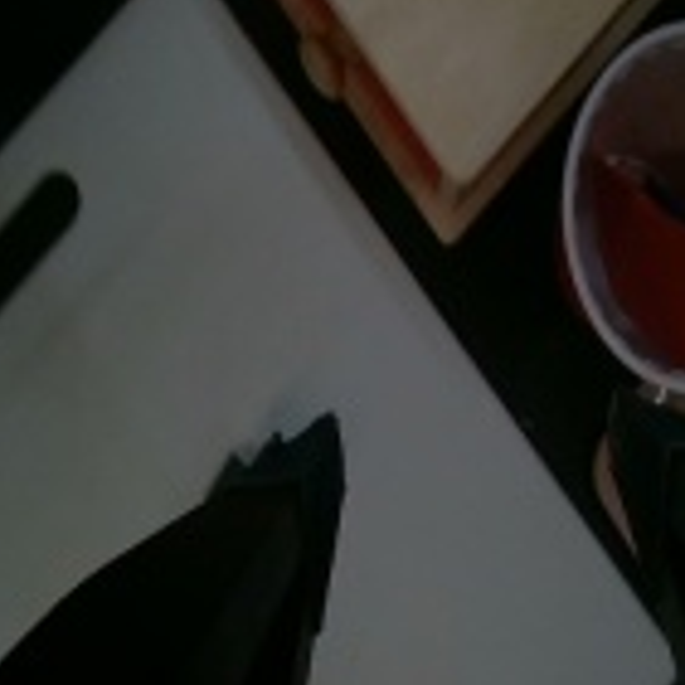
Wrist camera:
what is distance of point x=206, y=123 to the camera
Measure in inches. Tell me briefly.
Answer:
Point x=206, y=123 has a depth from the camera of 14.1 inches.
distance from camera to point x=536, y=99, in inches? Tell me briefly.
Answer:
The distance from the camera to point x=536, y=99 is 10.4 inches.
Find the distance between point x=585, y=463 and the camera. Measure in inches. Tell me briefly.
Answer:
Measured from the camera, point x=585, y=463 is 13.5 inches away.
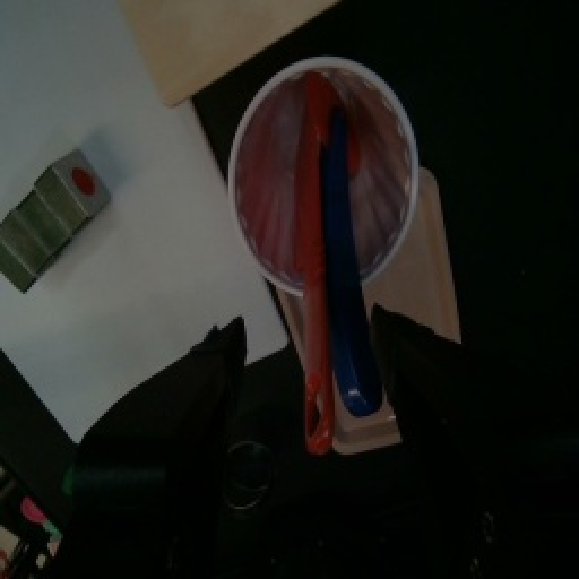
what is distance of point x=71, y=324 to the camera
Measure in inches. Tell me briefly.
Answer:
Point x=71, y=324 has a depth from the camera of 13.0 inches.
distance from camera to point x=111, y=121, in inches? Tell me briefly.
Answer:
The distance from the camera to point x=111, y=121 is 10.3 inches.
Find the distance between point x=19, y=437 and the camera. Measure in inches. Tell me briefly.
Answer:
Measured from the camera, point x=19, y=437 is 15.3 inches away.
